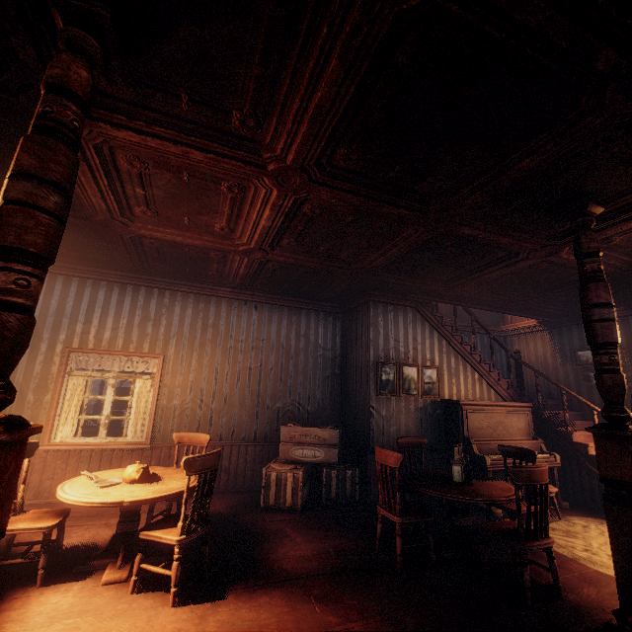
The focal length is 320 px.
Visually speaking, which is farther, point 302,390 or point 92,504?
point 302,390

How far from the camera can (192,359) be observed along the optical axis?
6242mm

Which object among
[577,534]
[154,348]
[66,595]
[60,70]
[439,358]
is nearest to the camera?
[60,70]

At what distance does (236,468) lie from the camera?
6090 mm

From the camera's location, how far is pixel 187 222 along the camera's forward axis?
13.5 ft

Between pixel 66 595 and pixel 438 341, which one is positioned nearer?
pixel 66 595

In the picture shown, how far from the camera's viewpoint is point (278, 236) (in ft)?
14.4

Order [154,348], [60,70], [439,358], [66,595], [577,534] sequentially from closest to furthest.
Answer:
[60,70] < [66,595] < [577,534] < [154,348] < [439,358]

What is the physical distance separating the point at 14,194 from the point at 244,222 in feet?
8.96

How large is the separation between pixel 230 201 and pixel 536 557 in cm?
569

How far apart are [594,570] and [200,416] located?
605cm

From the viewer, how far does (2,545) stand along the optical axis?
3.65 metres

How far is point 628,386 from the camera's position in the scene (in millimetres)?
6660

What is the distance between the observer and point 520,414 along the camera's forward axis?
660 centimetres

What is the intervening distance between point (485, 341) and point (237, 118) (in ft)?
29.5

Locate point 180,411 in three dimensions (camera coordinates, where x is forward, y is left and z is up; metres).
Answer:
(5.98, 2.57, -1.80)

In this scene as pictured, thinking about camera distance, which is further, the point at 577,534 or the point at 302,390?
the point at 302,390

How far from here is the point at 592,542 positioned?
4355mm

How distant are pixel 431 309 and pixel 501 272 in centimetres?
188

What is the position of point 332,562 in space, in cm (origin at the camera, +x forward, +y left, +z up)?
(356, -18, -277)

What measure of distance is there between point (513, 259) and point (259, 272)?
4.12 m

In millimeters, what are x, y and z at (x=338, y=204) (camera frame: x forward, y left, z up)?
(3605, -254, 1268)

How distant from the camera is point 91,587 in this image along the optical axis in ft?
9.75
